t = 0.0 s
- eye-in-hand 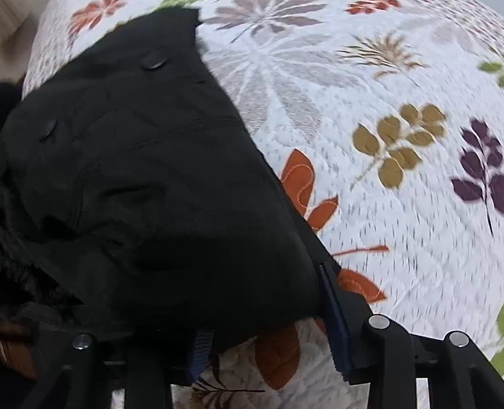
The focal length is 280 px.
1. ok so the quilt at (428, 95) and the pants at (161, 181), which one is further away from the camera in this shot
quilt
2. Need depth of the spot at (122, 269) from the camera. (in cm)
9.3
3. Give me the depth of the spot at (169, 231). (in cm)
9.4
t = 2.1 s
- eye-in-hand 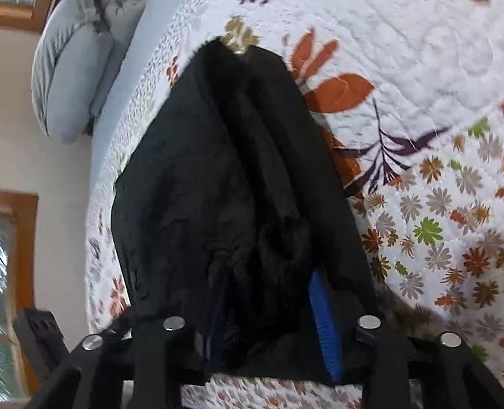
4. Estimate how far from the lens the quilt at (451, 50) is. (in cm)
10.7
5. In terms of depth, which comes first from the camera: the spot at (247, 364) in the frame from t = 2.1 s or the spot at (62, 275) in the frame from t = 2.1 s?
spot at (247, 364) in the frame from t = 2.1 s
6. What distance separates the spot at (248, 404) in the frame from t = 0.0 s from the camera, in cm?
13.9
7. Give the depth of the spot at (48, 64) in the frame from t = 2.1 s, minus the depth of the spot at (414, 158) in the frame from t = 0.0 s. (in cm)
73.4
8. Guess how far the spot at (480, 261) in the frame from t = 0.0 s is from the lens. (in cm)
13.9
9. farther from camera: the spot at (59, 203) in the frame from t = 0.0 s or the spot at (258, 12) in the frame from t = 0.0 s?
spot at (258, 12) in the frame from t = 0.0 s
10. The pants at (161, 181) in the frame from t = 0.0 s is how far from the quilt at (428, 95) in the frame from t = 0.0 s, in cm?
23.3
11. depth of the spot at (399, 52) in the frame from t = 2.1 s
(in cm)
13.3
